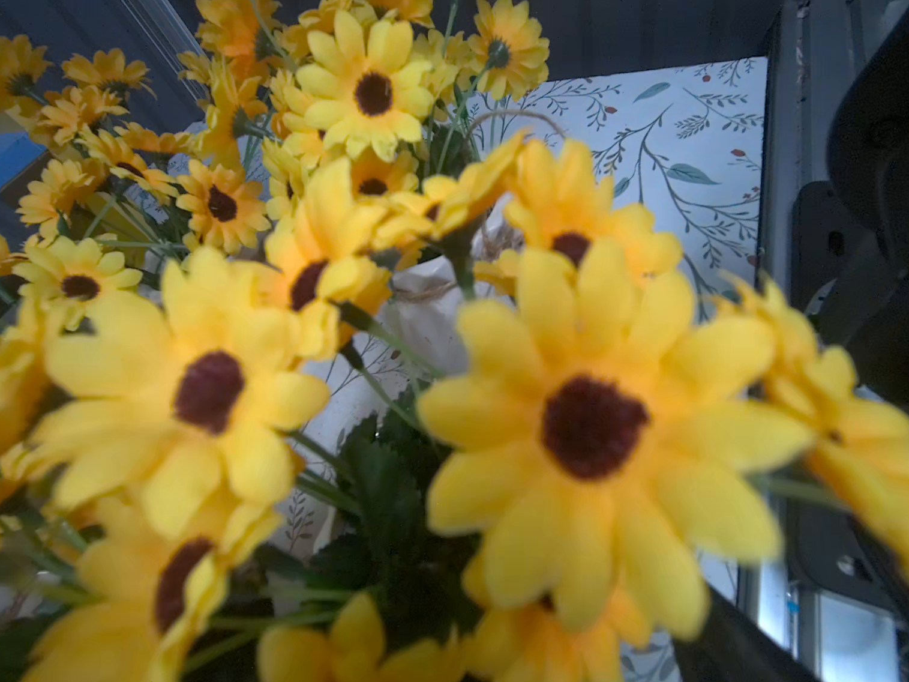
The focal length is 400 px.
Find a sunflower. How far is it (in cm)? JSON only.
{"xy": [364, 79], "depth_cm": 13.0}
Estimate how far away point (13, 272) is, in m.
0.165
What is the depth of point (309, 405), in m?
0.066
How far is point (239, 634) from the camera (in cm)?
7.0
